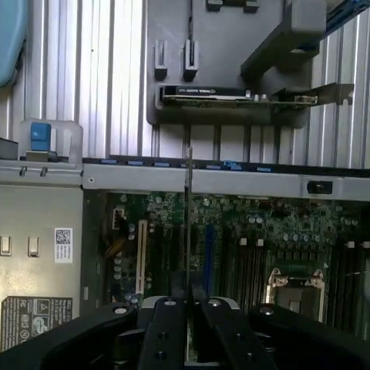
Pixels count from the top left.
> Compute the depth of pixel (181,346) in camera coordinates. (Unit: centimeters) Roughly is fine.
8 cm
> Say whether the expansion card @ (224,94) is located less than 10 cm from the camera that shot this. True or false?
false
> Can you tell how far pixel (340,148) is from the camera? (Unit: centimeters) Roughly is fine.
42 cm
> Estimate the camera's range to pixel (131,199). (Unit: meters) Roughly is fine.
0.36 m
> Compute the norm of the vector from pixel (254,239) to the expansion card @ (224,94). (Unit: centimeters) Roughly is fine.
18 cm
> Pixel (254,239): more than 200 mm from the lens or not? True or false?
true
